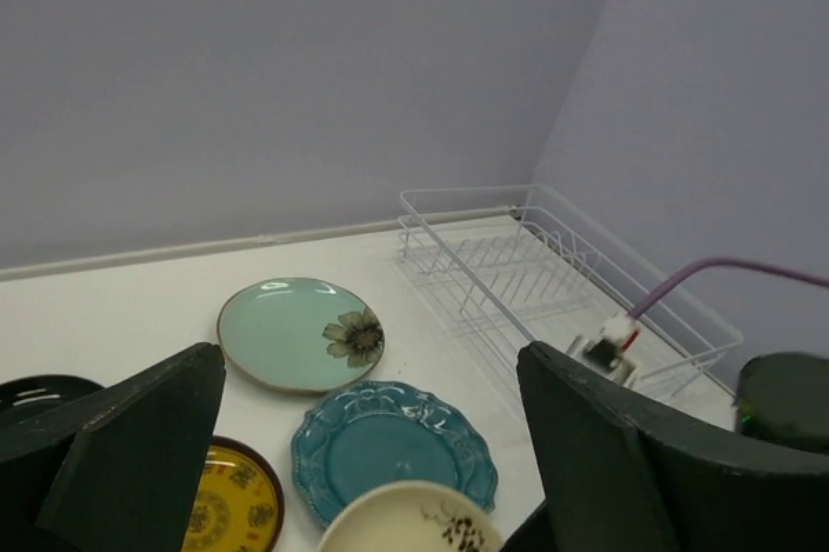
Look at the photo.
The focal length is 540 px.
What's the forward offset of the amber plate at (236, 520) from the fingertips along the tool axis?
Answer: 5.8cm
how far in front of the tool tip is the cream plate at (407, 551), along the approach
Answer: 0.9cm
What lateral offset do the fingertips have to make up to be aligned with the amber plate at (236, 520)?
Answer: 12.7cm to the left
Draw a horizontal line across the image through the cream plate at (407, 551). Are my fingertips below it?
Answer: no
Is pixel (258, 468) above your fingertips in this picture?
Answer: no
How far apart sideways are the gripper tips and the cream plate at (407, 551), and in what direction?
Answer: 1.6cm to the right
